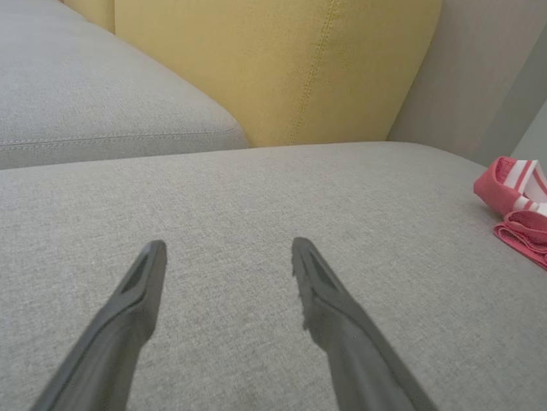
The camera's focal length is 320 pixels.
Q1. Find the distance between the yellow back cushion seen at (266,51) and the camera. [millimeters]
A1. 575

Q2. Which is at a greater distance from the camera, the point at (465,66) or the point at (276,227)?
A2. point at (465,66)

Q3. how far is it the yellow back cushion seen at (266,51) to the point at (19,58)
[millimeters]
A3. 439

